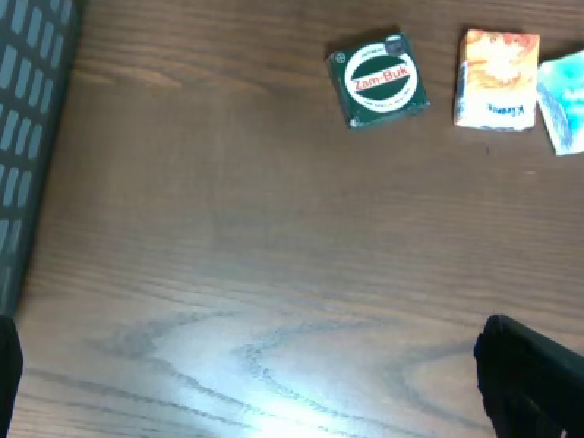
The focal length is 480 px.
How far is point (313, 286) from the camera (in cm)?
38.0
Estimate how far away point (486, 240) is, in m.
0.38
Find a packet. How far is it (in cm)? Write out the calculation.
Location: (495, 101)
Edge pixels: (493, 130), (502, 32)
Span in pixels = sqrt((502 - 493)^2 + (130 - 32)^2) = 98 px
Real span ≈ 7.7 cm
Distance from the camera = focal length * real span / span in pixels = 480 * 7.7 / 98 = 37.7 cm
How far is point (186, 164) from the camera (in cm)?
39.9
